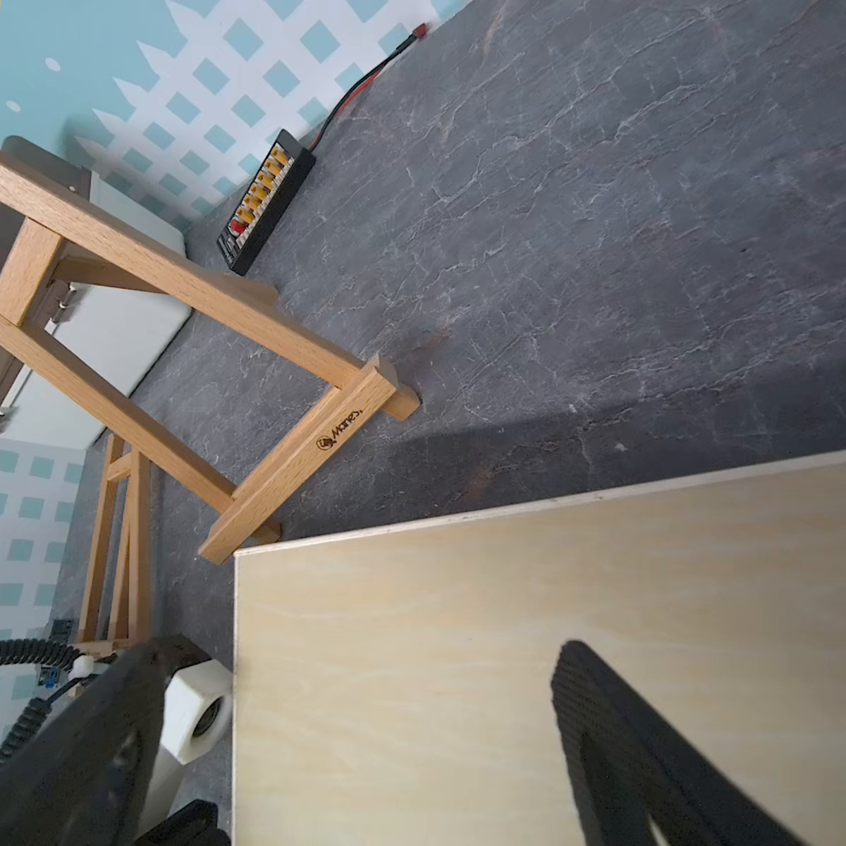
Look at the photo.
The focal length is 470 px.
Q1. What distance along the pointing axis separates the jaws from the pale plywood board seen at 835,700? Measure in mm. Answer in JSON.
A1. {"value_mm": 29}

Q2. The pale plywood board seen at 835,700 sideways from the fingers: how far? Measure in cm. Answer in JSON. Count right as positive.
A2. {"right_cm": 14.2}

